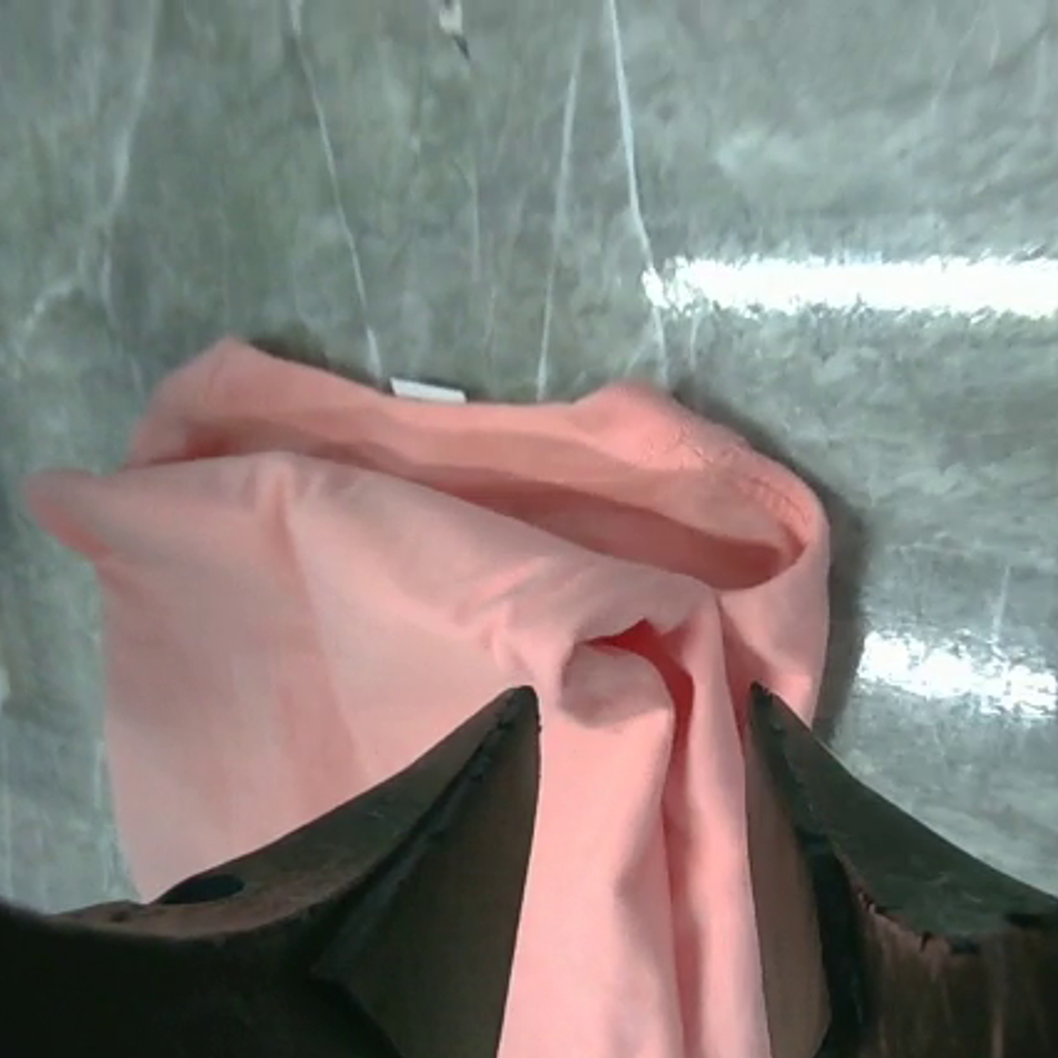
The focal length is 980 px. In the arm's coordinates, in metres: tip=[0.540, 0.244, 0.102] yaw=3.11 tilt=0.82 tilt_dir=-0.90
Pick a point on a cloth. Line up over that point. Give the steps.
Cloth: at (336, 565)
Spot straight below the gripper: (836, 605)
Gap right in the image ≈ -0.113 m
Gap up in the image ≈ 0.000 m
Image right, in the arm's axes = (cos(yaw), sin(yaw)) = (cos(3.11), sin(3.11)) = (-1.000, 0.032)
Image up, in the arm's axes = (-sin(yaw), cos(yaw)) = (-0.032, -1.000)
Move = gap right × image right + gap up × image up = -0.113 × (-1.000, 0.032) + 0.000 × (-0.032, -1.000) = (0.113, -0.004) m
Goal = tip + move = (0.540, 0.244) + (0.113, -0.004) = (0.653, 0.240) m
Distance to move = √(0.113² + (-0.004)²) = 0.113 m
Lined up before the move (within 0.02 m)? 0.113 ≥ 0.02, so no
